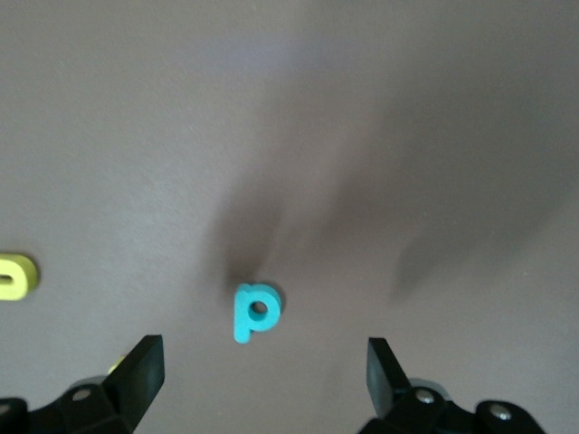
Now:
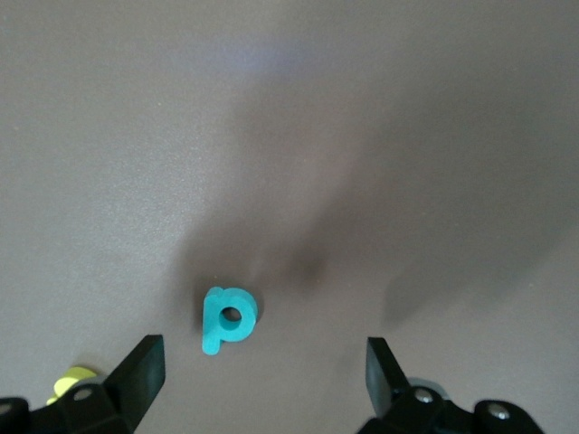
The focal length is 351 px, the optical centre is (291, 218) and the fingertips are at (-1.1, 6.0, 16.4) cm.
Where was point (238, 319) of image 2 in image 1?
[265, 311]
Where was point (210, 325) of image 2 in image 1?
[240, 317]
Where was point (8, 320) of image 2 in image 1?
[69, 318]
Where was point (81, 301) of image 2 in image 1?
[128, 299]
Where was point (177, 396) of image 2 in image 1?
[214, 379]
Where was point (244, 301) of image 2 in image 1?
[270, 296]
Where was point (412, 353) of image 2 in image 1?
[416, 336]
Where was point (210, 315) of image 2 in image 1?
[240, 308]
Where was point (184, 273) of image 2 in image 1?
[215, 265]
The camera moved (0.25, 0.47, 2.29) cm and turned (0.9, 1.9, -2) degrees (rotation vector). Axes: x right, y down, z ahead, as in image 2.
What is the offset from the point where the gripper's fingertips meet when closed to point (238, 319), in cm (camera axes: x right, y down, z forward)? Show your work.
In image 1: (265, 311)
Lens distortion: small, but the parallax is too slight for a reliable depth
Depth ≈ 16.9 cm
Right of the camera = (x - centre x) × depth / focal length = (238 - 291) × 16.9 / 351 = -2.6 cm
Down from the camera = (y - centre y) × depth / focal length = (319 - 218) × 16.9 / 351 = 4.9 cm
Offset = (right, down, depth) - fingertips = (-2.6, 4.9, 16.9) - (-1.1, 6.0, 16.4) = (-1.5, -1.1, 0.5) cm
Would the fingertips close on that exact spot? maybe
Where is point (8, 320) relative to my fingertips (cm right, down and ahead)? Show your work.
In image 1: (69, 318)
Lens distortion: small
Corrected for the turn = (69, 318) rotated by (-0.9, -1.9, 2) degrees = (48, 318)
Shift in x = 48 - 8 = 40 px
Pixels from centre = 48 - 291 = -243 px
Depth = (focal length × move right - pixels from centre × move ahead) / shift = (351 × 0.25 - (-243) × 2.29) / 40 = (87.75 - (-556.47)) / 40 = 644.22 / 40 = 16.1 cm
Right of the camera = (x - centre x) × depth / focal length = (8 - 291) × 16.1 / 351 = -13.0 cm
Down from the camera = (y - centre y) × depth / focal length = (320 - 218) × 16.1 / 351 = 4.7 cm
Offset = (right, down, depth) - fingertips = (-13.0, 4.7, 16.1) - (-1.1, 6.0, 16.4) = (-11.9, -1.3, -0.3) cm
Would the fingertips close on that exact spot? no
